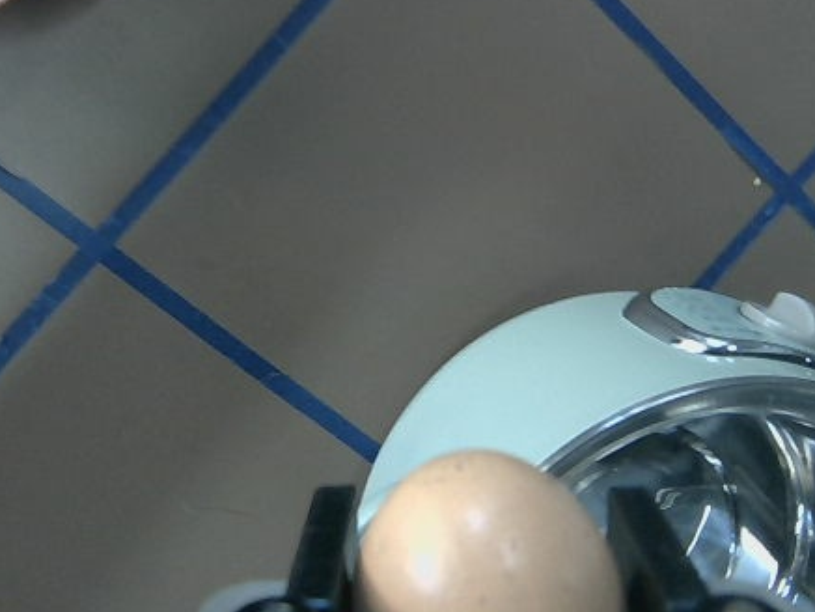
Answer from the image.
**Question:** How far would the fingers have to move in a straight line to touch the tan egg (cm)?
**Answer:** 2.9 cm

